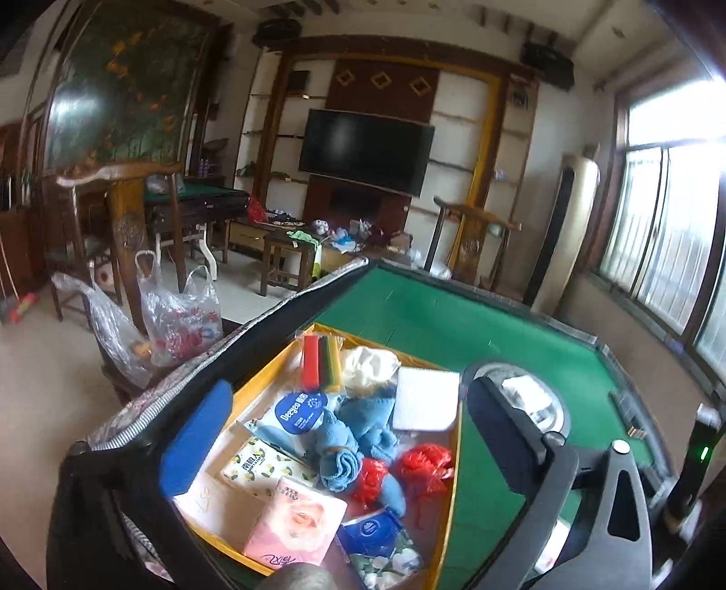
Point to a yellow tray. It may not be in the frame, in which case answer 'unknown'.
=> (455, 459)
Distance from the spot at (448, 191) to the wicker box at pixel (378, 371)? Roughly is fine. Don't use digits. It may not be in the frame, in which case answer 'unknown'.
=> unknown
